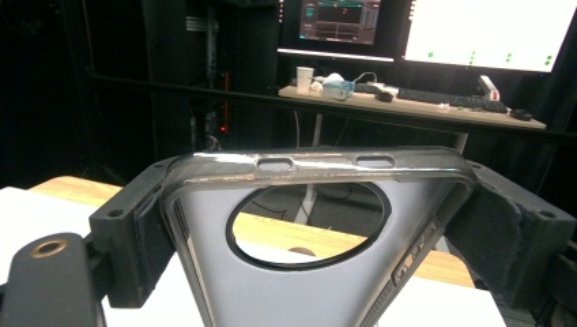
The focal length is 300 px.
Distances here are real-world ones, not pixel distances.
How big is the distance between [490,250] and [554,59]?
158.0cm

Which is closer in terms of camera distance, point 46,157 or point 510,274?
point 510,274

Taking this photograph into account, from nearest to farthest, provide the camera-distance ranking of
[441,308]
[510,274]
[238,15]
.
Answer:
[510,274] < [441,308] < [238,15]

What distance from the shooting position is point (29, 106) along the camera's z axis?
4.008 ft

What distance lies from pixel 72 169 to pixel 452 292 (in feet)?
5.526

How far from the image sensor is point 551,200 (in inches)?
40.43

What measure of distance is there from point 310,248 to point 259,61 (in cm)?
148.7

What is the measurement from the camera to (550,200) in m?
1.028

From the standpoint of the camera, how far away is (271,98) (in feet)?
3.680

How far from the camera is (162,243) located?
0.261 feet

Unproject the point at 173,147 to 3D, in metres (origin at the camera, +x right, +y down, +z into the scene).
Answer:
(-0.626, -0.084, 1.624)

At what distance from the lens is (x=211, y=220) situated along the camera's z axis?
0.075 m

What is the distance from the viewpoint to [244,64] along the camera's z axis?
75.78 inches

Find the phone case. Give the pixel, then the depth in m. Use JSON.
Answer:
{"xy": [271, 286], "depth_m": 0.093}

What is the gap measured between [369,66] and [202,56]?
1120 mm

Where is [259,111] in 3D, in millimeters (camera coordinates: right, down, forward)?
(-175, -323, 1835)

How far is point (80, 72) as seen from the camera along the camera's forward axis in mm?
1311

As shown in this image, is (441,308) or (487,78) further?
(487,78)
